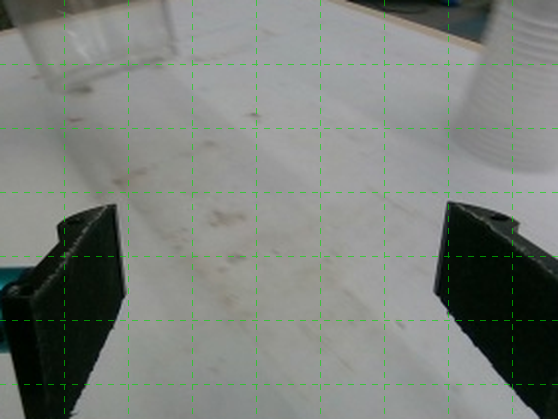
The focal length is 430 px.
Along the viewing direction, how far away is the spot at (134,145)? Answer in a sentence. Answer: That's 29.2 cm.
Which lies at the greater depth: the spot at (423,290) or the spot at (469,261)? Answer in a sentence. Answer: My answer is the spot at (423,290).
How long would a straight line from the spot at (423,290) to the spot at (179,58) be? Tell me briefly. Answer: Approximately 31.2 cm.
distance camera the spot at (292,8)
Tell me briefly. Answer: 51.9 cm.
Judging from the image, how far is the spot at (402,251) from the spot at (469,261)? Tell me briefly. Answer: 13.9 cm or so.
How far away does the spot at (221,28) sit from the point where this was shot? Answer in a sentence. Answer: It's roughly 46.7 cm from the lens.
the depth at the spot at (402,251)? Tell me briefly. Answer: Roughly 23.0 cm.
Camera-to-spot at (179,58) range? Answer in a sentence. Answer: The camera is 40.4 cm from the spot at (179,58).
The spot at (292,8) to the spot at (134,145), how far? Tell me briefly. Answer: Estimated: 32.2 cm.
